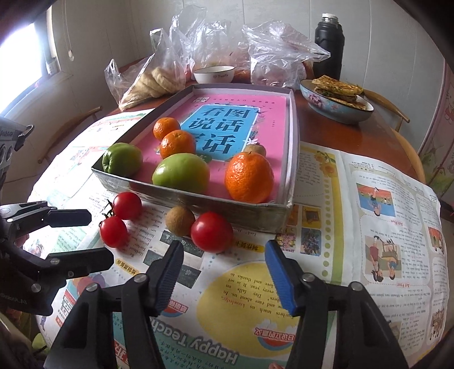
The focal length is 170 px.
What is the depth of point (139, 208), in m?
0.160
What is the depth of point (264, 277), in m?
0.123
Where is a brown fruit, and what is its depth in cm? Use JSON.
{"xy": [180, 220], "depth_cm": 13.3}
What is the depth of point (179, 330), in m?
0.097
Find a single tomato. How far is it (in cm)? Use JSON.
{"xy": [211, 231], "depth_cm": 12.2}
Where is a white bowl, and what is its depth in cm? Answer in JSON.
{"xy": [214, 74], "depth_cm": 35.5}
